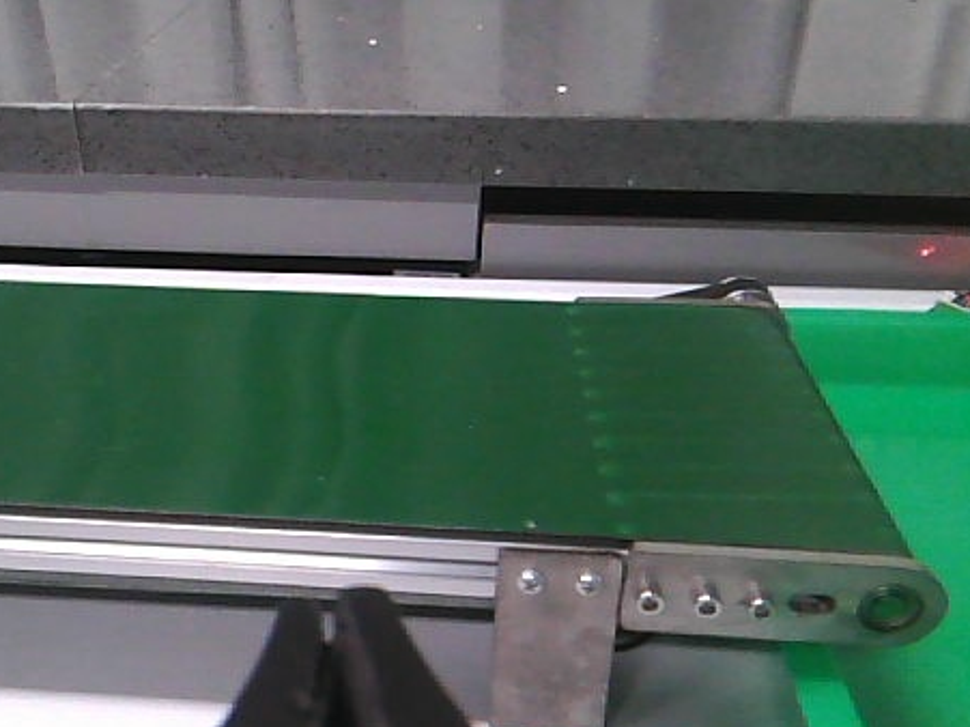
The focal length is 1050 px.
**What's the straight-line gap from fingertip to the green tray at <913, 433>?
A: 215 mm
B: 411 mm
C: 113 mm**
B

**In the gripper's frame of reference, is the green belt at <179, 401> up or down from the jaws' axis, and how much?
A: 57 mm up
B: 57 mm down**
B

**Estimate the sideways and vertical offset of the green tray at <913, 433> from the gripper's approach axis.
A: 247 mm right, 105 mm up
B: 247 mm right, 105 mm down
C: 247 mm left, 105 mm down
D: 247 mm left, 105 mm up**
B

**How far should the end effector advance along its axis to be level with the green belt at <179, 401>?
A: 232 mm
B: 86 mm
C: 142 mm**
A

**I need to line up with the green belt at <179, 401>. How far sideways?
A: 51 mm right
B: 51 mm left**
B

